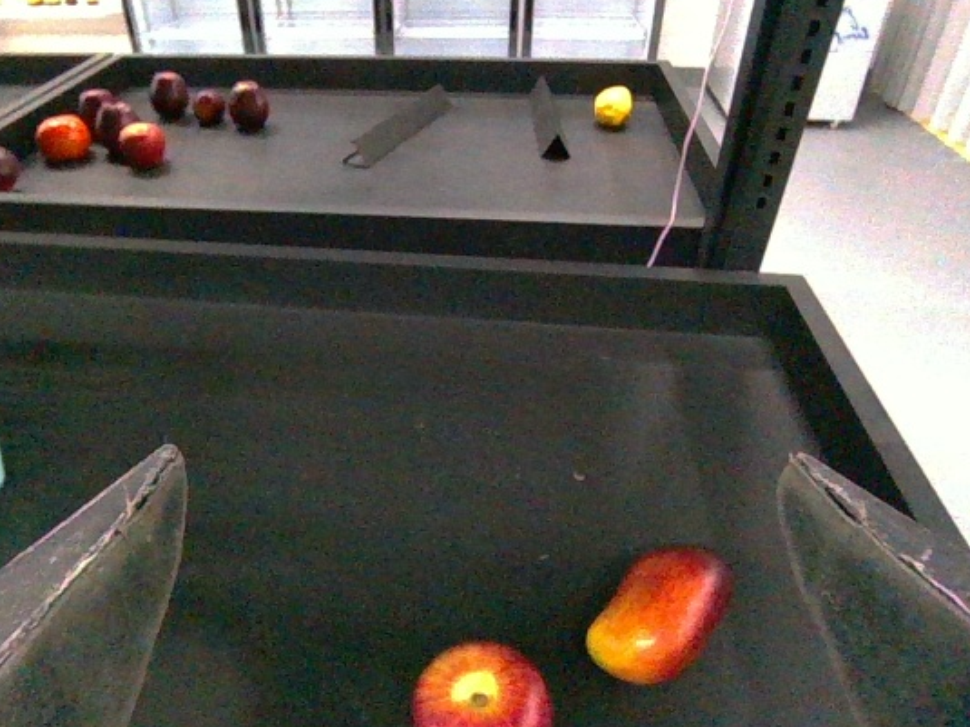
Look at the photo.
[request] For alignment with the apple at (481, 691), how should the TCP move across and up or down in its own frame (centimetres)? Round it.
[reply] Right by 2 cm and down by 32 cm
[request] How far forward must the end effector still travel before its fingertips come level with the apple at (481, 691) (centimetres)? Round it.
[reply] 17 cm
